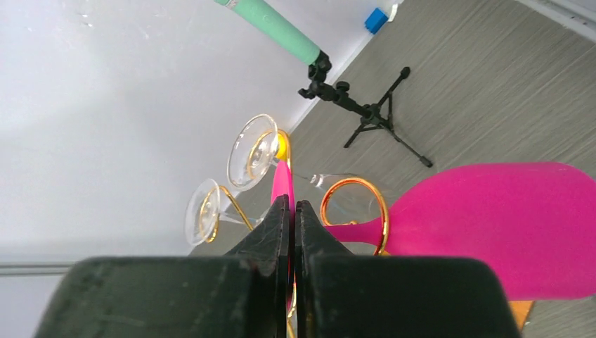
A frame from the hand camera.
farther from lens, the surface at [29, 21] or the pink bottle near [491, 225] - The surface at [29, 21]
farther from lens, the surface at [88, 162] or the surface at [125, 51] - The surface at [88, 162]
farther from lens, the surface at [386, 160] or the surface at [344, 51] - The surface at [344, 51]
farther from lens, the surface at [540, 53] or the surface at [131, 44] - The surface at [131, 44]
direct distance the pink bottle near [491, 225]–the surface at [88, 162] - 76.9cm
